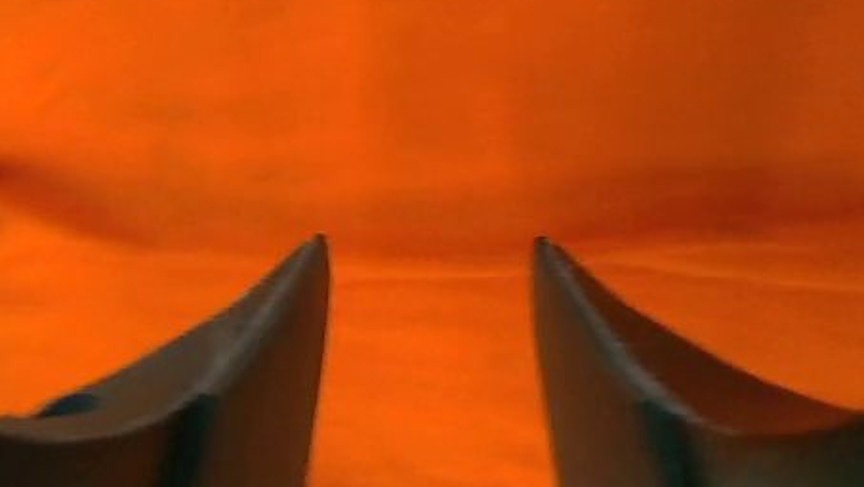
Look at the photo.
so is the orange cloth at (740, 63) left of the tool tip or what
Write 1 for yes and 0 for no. 0
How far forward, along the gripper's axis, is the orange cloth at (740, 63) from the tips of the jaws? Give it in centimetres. About 4.6 centimetres.
